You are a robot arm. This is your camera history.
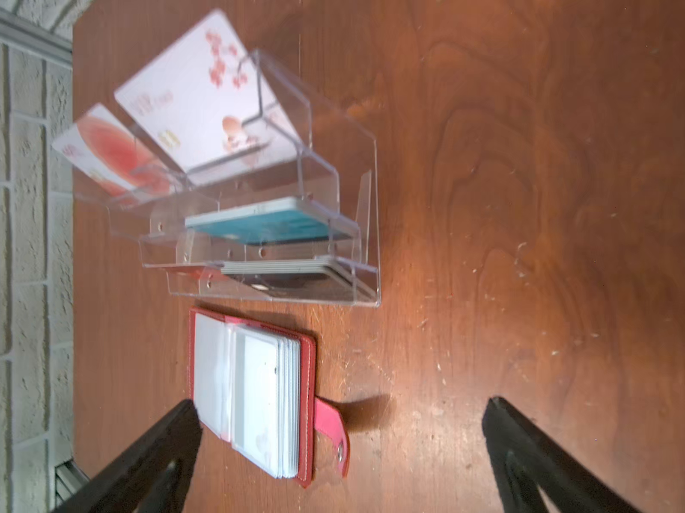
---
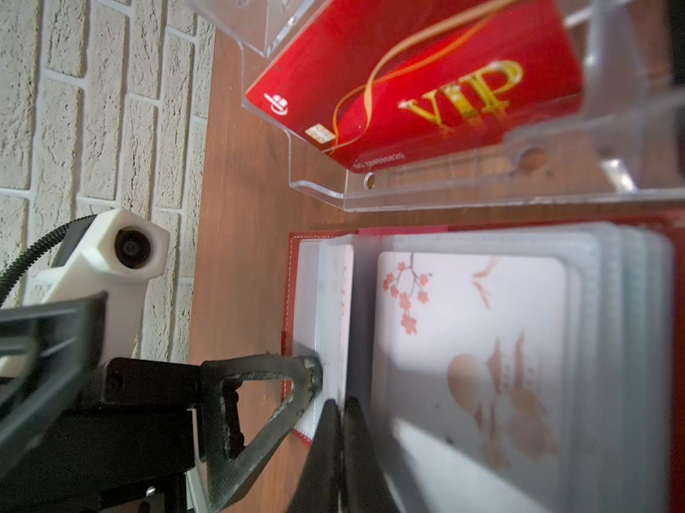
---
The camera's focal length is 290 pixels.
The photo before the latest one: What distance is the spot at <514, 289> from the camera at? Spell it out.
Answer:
Six inches.
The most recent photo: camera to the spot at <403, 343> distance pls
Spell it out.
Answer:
Three inches.
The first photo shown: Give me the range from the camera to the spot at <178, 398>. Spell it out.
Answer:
Thirteen inches.
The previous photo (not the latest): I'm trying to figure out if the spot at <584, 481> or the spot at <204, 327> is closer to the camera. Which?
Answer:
The spot at <584, 481>.
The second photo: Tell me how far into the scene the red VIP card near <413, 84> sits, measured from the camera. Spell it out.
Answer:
Three inches.
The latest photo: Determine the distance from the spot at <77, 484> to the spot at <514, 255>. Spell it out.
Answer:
Six inches.
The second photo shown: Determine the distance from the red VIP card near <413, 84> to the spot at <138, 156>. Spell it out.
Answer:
Twenty-one inches.
